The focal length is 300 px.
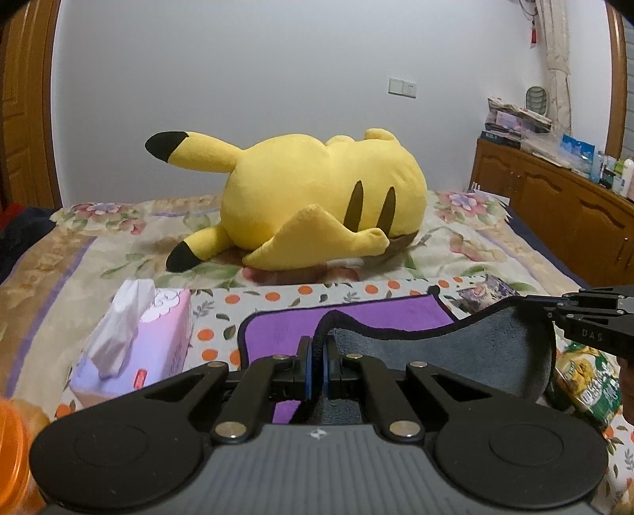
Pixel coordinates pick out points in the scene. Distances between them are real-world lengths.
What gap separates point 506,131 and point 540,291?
54.11 inches

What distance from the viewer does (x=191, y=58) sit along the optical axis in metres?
1.039

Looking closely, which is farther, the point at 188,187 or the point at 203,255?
the point at 188,187

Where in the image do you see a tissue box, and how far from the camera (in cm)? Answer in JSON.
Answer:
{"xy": [139, 341], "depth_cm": 22.8}

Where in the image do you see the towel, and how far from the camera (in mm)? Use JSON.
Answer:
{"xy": [396, 313], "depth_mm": 391}

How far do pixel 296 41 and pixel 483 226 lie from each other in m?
1.215

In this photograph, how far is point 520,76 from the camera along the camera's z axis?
1330 millimetres

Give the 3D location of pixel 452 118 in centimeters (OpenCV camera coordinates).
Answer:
(79.3, -93.7, 147.0)

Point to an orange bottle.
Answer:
(12, 448)

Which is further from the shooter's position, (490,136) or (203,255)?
(490,136)

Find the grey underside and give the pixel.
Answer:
(468, 353)

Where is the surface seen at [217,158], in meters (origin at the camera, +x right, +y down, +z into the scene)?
(-0.165, -0.186, 0.427)

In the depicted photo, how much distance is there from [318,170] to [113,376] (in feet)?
1.346

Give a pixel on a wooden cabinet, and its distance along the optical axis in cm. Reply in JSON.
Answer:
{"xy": [555, 202], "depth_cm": 106.5}

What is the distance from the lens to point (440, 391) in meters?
0.074

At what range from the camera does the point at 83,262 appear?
16.88 inches

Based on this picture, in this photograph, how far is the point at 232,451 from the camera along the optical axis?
51mm

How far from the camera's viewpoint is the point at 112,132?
1110 millimetres

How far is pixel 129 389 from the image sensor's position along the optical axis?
18.7 cm

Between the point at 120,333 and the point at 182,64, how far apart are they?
1.454m

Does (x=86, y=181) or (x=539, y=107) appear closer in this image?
(x=86, y=181)

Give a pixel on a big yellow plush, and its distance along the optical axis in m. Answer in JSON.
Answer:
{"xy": [317, 206], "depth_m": 0.387}

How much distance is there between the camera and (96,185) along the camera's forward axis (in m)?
1.226
